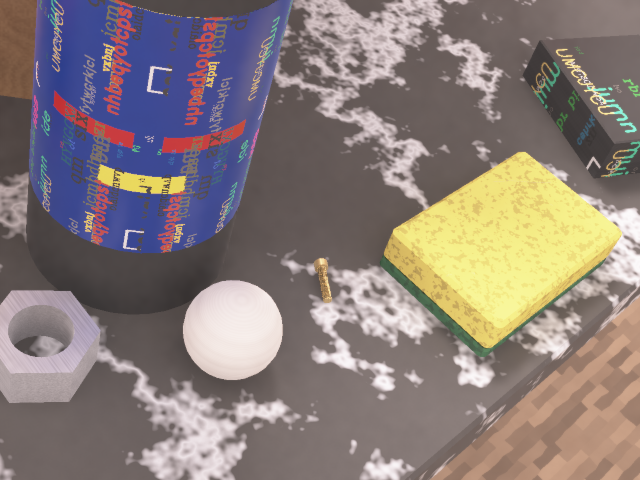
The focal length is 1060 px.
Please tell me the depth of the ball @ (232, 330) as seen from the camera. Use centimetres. 40.5 cm, roughly.
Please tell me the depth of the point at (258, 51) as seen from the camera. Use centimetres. 36.0 cm, roughly.
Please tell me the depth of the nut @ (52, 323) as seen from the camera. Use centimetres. 41.9 cm, roughly.
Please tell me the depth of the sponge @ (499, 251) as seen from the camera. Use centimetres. 48.4 cm, roughly.
